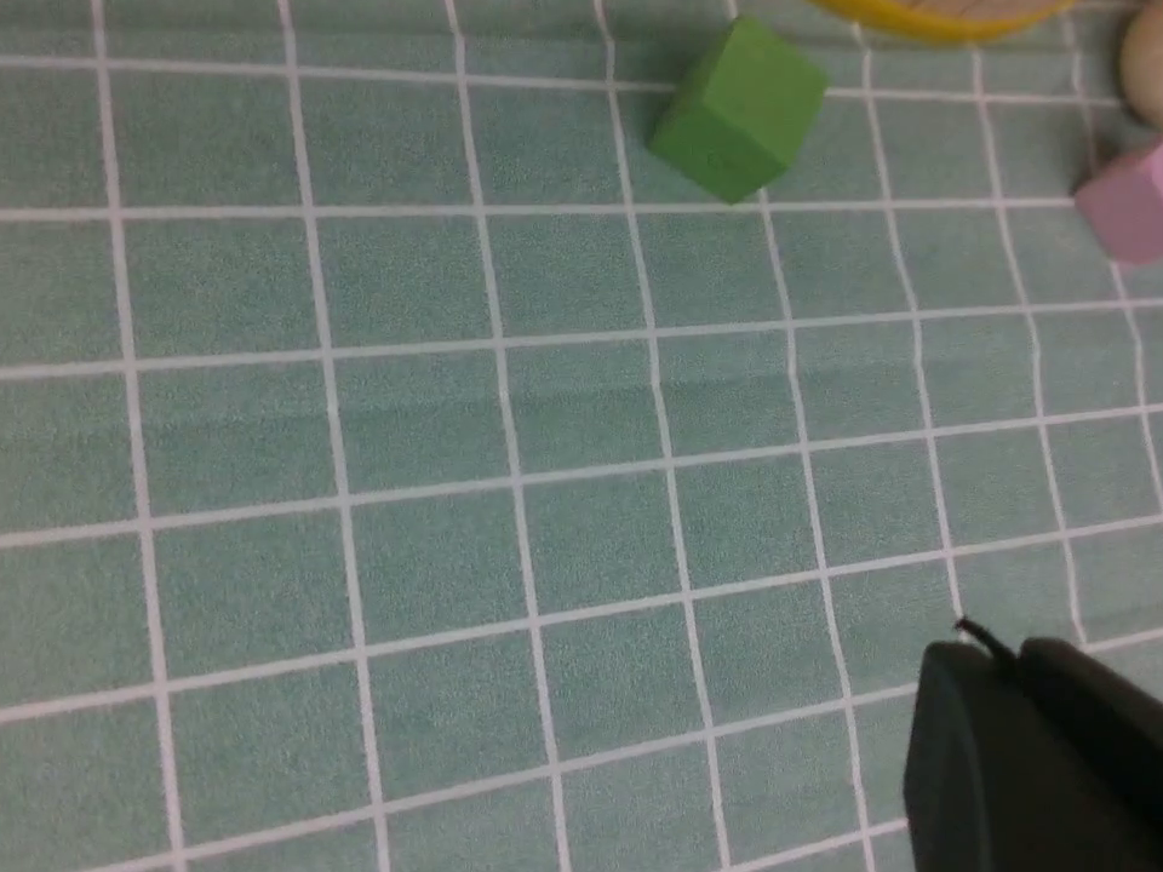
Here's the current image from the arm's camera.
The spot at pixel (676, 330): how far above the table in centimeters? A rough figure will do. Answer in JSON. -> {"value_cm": 0}
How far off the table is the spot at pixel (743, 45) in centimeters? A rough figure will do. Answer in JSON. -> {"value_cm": 3}
